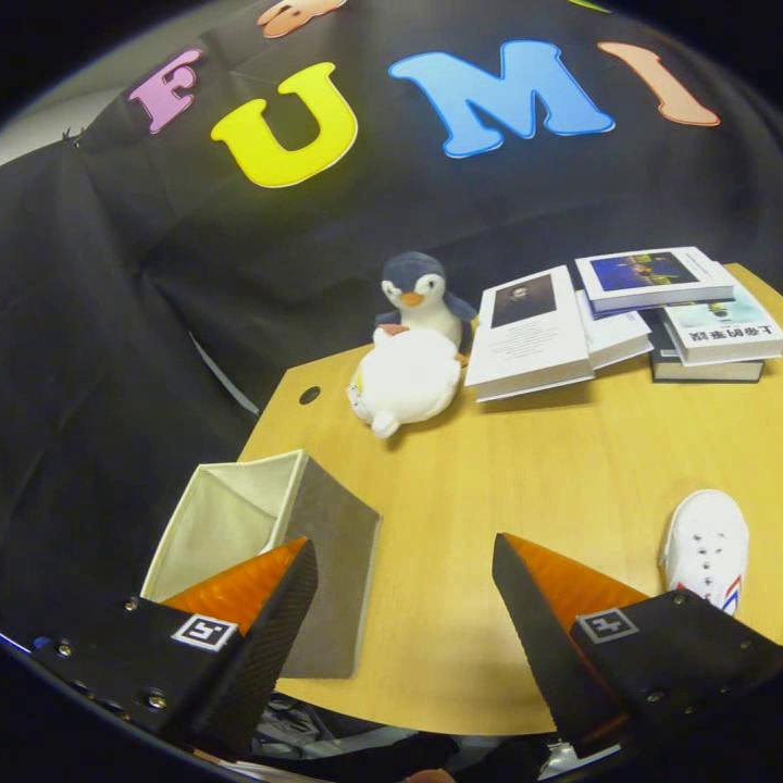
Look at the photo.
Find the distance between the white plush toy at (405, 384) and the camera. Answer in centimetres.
48.4 centimetres

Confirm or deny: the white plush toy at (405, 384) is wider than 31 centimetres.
no

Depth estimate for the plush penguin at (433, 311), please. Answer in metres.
0.544 metres

